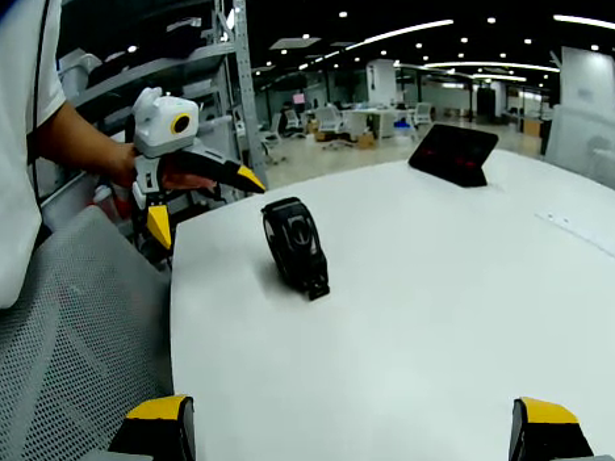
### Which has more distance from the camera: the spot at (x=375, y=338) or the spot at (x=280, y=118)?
the spot at (x=280, y=118)

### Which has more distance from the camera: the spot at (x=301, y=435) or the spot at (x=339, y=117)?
the spot at (x=339, y=117)

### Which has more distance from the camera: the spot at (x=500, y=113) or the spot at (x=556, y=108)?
the spot at (x=500, y=113)

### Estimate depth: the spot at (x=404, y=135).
4.57 meters

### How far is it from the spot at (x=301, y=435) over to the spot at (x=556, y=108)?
1.34 meters

